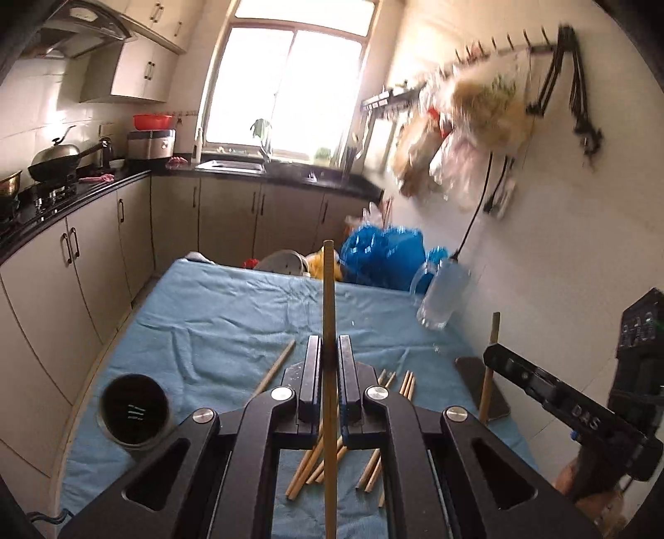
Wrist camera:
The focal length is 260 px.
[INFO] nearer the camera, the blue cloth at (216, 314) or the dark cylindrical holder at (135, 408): the dark cylindrical holder
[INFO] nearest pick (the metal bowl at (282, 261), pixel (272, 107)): the metal bowl at (282, 261)
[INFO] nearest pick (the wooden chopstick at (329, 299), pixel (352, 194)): the wooden chopstick at (329, 299)
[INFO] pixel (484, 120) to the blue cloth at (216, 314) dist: 73.6 centimeters
